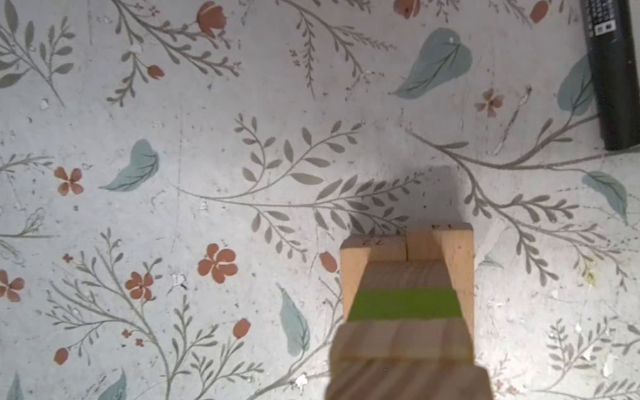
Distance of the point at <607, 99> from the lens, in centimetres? 14.5 cm.
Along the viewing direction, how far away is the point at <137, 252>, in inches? 8.2 in.
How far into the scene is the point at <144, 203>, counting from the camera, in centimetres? 20.3 cm.
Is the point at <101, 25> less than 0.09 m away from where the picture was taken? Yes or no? No.
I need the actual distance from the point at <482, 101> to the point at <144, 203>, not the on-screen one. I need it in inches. 5.8 in.
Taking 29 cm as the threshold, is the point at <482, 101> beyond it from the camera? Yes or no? No.
